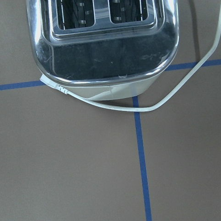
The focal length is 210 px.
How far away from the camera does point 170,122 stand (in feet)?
1.242

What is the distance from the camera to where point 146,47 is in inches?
7.81

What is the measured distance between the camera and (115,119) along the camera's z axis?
1.249 ft

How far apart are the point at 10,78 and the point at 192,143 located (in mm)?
346

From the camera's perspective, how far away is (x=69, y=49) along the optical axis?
0.658 feet

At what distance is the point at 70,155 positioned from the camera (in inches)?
14.98

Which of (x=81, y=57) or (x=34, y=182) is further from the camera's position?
(x=34, y=182)

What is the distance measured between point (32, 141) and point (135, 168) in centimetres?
18.9

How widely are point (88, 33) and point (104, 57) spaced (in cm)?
2.7

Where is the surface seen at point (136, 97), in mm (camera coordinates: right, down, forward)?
(46, -23, 382)

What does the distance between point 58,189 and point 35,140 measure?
97mm

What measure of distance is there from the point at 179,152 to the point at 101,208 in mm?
168

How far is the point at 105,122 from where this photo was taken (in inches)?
15.00

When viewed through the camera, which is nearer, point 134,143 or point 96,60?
point 96,60

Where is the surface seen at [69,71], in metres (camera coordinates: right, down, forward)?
(-0.038, -0.037, 0.200)

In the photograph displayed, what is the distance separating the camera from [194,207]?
370 mm

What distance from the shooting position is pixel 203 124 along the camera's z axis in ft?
1.234

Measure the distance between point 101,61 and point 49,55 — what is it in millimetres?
50

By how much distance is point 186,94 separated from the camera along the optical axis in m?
0.380

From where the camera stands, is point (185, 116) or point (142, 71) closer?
point (142, 71)

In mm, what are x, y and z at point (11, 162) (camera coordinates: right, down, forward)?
(-178, 94, 384)
